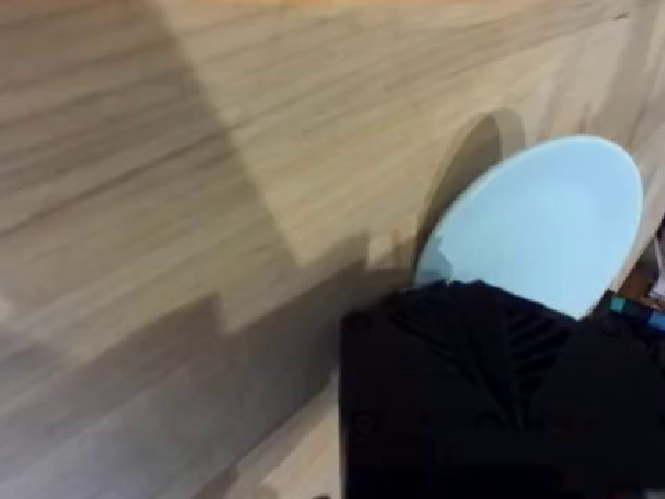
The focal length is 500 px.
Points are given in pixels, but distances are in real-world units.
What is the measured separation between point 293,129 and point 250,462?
3.94 inches

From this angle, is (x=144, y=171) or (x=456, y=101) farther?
(x=456, y=101)

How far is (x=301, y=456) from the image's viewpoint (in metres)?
0.177

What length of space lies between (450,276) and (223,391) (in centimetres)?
10.0

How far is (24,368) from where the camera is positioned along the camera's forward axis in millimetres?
87

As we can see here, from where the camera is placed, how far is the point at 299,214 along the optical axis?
13.0 centimetres

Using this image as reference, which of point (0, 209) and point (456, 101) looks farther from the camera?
point (456, 101)

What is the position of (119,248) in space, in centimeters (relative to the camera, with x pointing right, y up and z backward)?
(-4.0, 0.0, -9.4)

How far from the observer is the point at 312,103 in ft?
0.392

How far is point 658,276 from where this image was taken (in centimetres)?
210.8

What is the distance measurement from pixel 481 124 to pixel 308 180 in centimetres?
9.8

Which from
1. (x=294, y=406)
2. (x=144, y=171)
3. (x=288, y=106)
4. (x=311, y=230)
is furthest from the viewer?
(x=294, y=406)

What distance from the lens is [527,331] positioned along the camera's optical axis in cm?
16.2

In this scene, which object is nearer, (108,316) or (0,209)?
(0,209)

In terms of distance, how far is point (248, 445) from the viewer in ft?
0.490

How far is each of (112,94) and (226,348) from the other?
67mm

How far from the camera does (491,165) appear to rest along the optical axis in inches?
8.58

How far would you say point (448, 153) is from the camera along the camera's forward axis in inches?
7.09

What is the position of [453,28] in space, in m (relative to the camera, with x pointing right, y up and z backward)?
(0.037, 0.068, -0.156)

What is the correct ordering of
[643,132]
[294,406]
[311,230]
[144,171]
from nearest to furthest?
1. [144,171]
2. [311,230]
3. [294,406]
4. [643,132]

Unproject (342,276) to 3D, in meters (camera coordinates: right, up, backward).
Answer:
(0.003, -0.008, -0.157)

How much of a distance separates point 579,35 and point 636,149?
29.1cm

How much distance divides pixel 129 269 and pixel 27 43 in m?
0.042
